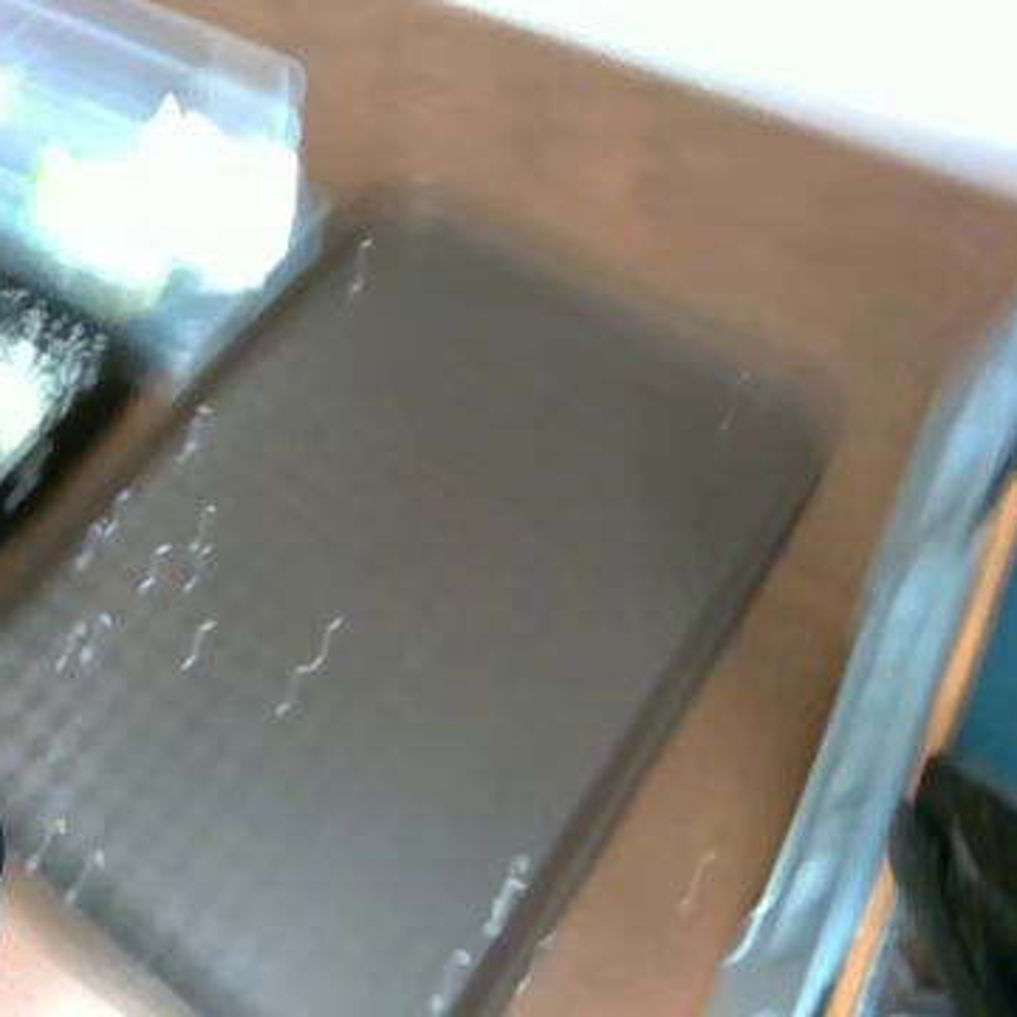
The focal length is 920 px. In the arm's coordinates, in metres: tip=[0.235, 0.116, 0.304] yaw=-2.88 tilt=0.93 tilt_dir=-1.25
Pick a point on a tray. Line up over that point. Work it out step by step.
Tray: at (314, 710)
Going straight down, the gripper lands at: (494, 962)
Error right in the image ~ -0.079 m
Error up in the image ~ 0.102 m
Image right, in the arm's axes = (cos(yaw), sin(yaw)) = (cos(-2.88), sin(-2.88)) = (-0.966, -0.259)
Image up, in the arm's axes = (-sin(yaw), cos(yaw)) = (0.259, -0.966)
Move = error right * image right + error up * image up = -0.079 * (-0.966, -0.259) + 0.102 * (0.259, -0.966) = (0.103, -0.078) m
New position = tip + move = (0.235, 0.116) + (0.103, -0.078) = (0.338, 0.038) m
Distance to move = sqrt(0.103**2 + (-0.078)**2) = 0.129 m
Lined up to begin with (within 0.02 m)? 0.129 >= 0.02, so no
